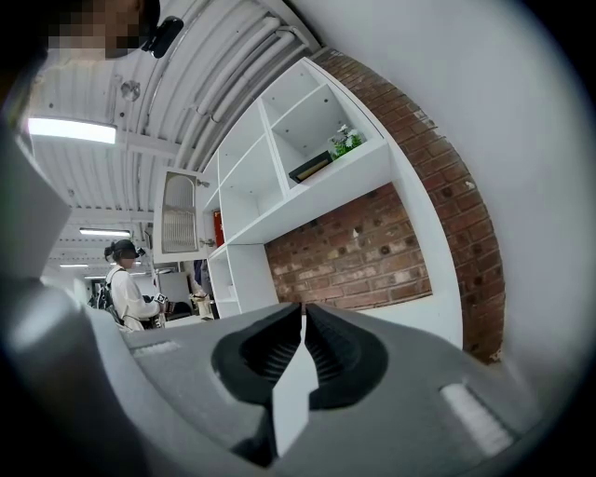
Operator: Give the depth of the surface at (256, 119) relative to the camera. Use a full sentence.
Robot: The depth of the surface at (256, 119) is 66.0 centimeters.
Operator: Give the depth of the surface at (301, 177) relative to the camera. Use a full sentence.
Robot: The depth of the surface at (301, 177) is 36.7 centimeters.
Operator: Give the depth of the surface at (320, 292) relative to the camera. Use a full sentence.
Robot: The depth of the surface at (320, 292) is 69.9 centimeters.
